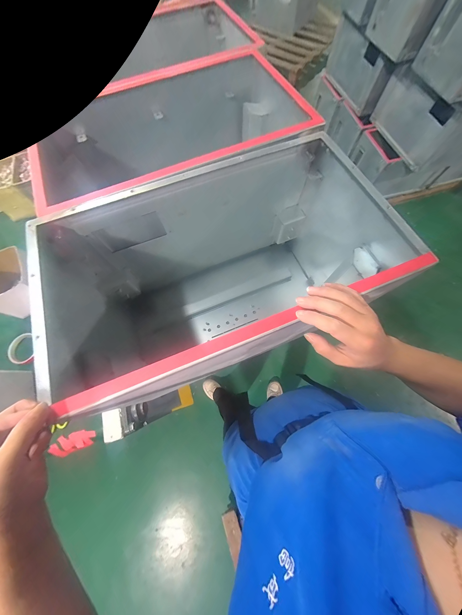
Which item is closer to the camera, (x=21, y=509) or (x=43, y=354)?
(x=21, y=509)

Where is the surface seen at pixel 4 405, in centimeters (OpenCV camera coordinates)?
(-50.6, 22.0, 44.9)

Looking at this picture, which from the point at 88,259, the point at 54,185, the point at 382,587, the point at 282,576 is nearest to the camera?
the point at 382,587

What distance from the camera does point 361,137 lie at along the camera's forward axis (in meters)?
1.27

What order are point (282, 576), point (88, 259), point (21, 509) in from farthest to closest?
point (88, 259) → point (21, 509) → point (282, 576)

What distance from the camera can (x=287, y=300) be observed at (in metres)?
0.67

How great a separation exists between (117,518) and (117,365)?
3.365 feet

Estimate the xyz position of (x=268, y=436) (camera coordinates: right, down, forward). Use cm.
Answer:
(6.7, 23.3, 36.4)

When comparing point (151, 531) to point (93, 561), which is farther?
point (151, 531)

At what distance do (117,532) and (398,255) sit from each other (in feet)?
4.92

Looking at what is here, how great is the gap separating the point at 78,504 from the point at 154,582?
1.591ft

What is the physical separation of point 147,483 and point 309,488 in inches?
52.01

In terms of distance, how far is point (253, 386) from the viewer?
47.47 inches

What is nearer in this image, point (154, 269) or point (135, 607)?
point (154, 269)

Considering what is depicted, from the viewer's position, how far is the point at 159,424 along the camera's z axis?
124.4 cm

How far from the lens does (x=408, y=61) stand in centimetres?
97.7

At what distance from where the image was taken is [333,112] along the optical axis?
4.765ft

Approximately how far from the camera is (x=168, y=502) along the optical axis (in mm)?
1100

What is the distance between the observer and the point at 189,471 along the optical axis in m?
1.23

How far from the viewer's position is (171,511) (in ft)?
3.43

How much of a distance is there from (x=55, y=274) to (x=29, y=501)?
11.50 inches

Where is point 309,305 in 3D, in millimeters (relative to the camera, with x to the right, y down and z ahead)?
(92, -2, 238)

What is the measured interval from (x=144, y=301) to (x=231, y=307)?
0.26m
